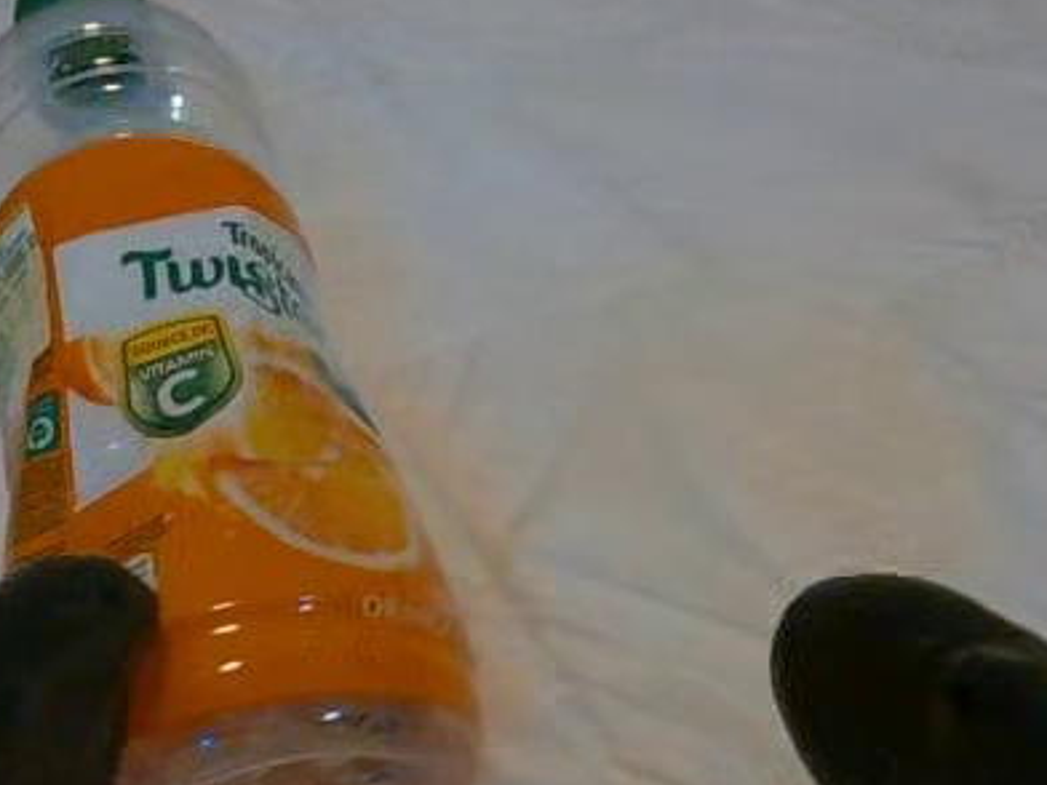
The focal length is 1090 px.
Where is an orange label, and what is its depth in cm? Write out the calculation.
Position in the image: (190, 441)
Edges: (12, 538), (353, 398)
Apparent size = sqrt((353 - 12)^2 + (538 - 398)^2) = 369 px
Actual size: about 4.5 cm
Depth = focal length * actual size / apparent size = 1090 * 4.5 / 369 = 13.3 cm
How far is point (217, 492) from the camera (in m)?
0.120
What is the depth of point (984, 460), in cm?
17.5
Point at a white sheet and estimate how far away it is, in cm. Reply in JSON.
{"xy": [773, 238], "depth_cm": 22.4}
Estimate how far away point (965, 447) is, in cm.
17.7
